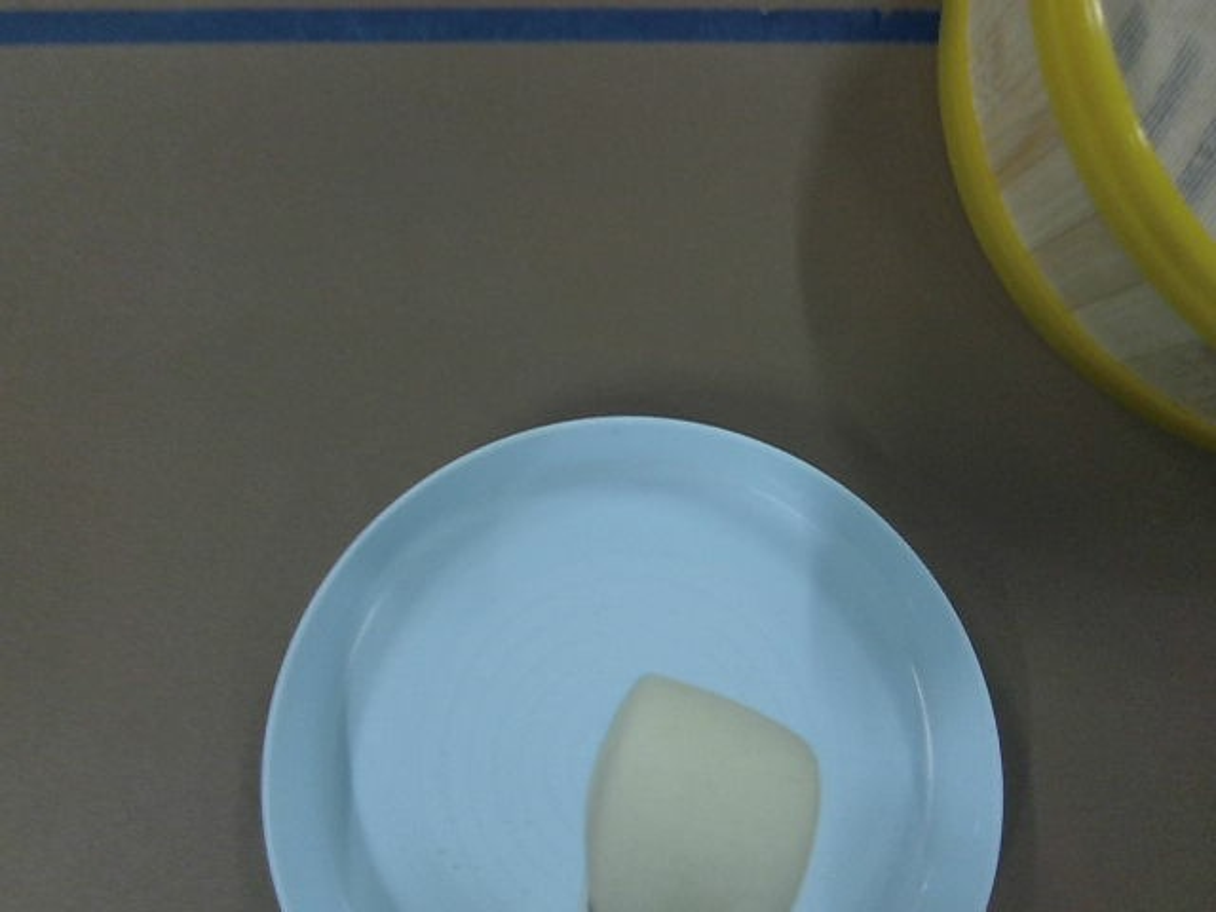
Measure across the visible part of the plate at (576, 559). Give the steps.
Physical size: about 17.1 cm
Edge pixels: (284, 665), (977, 665)
Size in the image = 977 - 284 = 693 px
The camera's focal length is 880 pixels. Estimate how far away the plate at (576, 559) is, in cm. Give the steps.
Distance from the camera = focal length * physical size / size in the image = 880 * 17.1 / 693 = 21.7 cm
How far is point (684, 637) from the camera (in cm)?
23.8
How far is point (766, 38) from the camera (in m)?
0.247
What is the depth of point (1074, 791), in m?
0.237
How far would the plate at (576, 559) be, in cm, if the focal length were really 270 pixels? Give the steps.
Distance from the camera = focal length * physical size / size in the image = 270 * 17.1 / 693 = 6.7 cm
